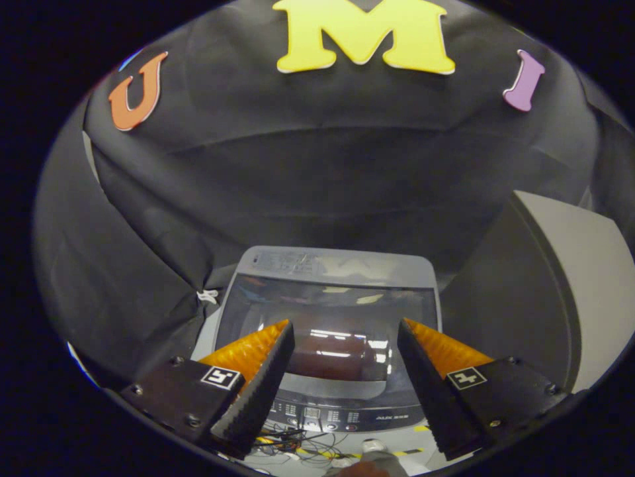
Q: Along the viewing direction, how far away is the spot at (342, 191), in centimetres? Number only.
A: 39
Q: Would the spot at (286, 159) be more than 50 centimetres from the camera in this shot? (yes/no)
A: No.
Q: how far is the spot at (403, 85) from the spot at (423, 187) in real life
In centimetres, please. Number only.
A: 22
Q: depth of the spot at (306, 140)
In centimetres, please. Number only.
A: 31
Q: For this photo, is the spot at (403, 85) or the spot at (313, 104) closer to the camera?
A: spot at (403, 85)
Q: Say the depth of the spot at (343, 89). In centimetres, please. Number only.
A: 22
